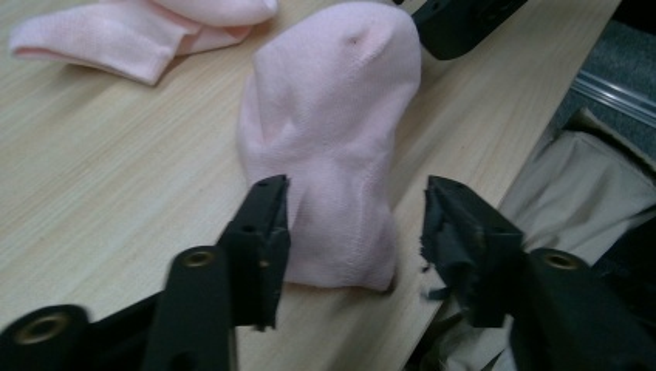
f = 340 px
<question>how far away is the sock at [333, 139] from the camera in this shot
Use cm. Write 'None' for anything that's not in the picture.</question>
<answer>I'd estimate 11.3 cm.</answer>
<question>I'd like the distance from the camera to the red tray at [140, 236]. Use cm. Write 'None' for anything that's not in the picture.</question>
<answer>None</answer>
